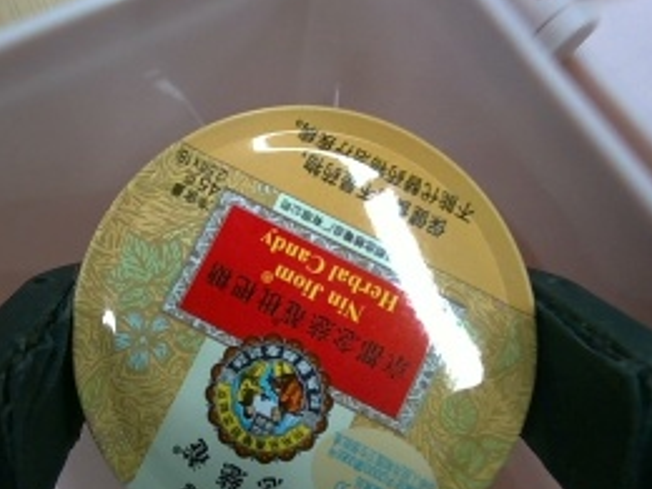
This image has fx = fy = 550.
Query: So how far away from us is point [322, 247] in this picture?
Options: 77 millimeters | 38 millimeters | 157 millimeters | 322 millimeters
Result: 77 millimeters
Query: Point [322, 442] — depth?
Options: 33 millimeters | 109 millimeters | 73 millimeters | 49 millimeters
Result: 73 millimeters
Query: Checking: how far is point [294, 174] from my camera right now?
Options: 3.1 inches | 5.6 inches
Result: 3.1 inches
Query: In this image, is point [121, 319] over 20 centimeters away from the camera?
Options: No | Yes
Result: No
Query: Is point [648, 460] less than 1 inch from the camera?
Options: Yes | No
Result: No
